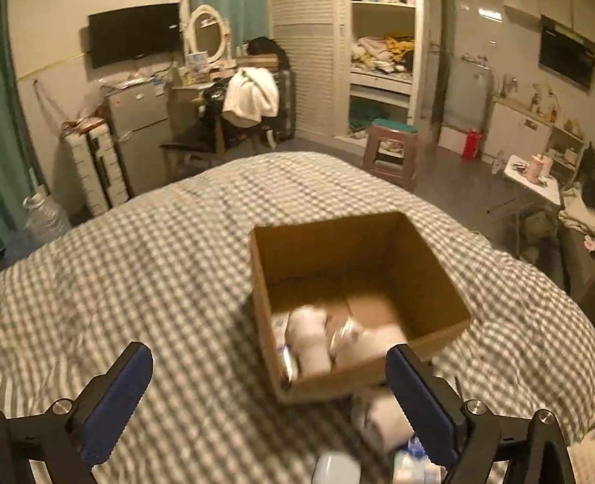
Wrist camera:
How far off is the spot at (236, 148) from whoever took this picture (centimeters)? In camera coordinates, the spot at (236, 148) has a depth of 144.4 centimeters.
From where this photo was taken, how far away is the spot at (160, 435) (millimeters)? Seen from the camera, the spot at (160, 435) lies at a depth of 230 millimeters.
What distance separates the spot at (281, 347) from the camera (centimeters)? In this image, the depth of the spot at (281, 347) is roughly 33.1 centimeters.
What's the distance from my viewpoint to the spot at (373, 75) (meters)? In camera coordinates, the spot at (373, 75) has a depth of 2.148 meters.
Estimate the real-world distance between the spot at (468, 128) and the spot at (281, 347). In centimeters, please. The Euclidean distance from the spot at (468, 128) to the spot at (281, 347) measures 341.1 centimeters.
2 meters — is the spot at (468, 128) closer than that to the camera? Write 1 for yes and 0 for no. 0
